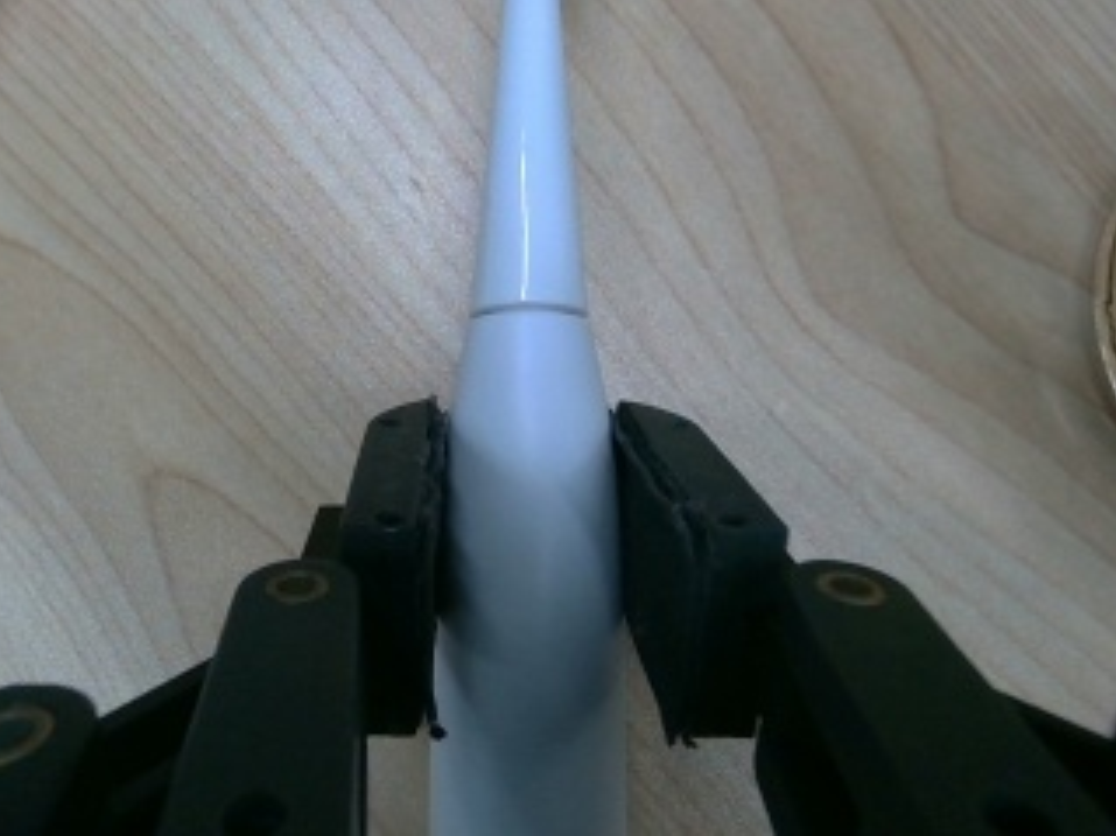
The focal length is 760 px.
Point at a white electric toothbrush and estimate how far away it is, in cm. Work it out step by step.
Location: (526, 365)
Opposite edges: (453, 416), (606, 416)
Size in pixels = 606 - 453 = 153 px
Physical size ≈ 1.8 cm
Distance from the camera = focal length × physical size / size in pixels = 760 × 1.8 / 153 = 8.9 cm
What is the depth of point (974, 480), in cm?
11.0
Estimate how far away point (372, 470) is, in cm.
8.2
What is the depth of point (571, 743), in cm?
8.5
